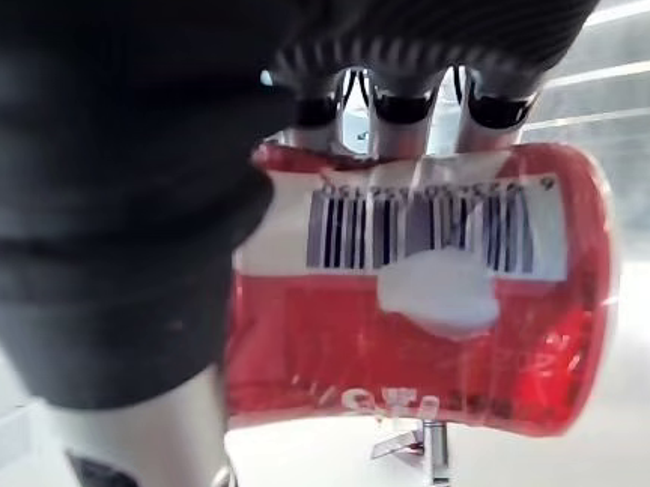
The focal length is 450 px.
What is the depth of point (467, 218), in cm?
9.8
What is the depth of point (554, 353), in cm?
9.5
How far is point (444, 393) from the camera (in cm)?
10.0
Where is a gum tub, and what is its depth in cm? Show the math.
Pixel: (432, 305)
Edges: (417, 417), (427, 159)
Apparent size = sqrt((427 - 417)^2 + (417 - 159)^2) = 258 px
Actual size ≈ 5.9 cm
Distance = focal length * actual size / apparent size = 450 * 5.9 / 258 = 10.3 cm
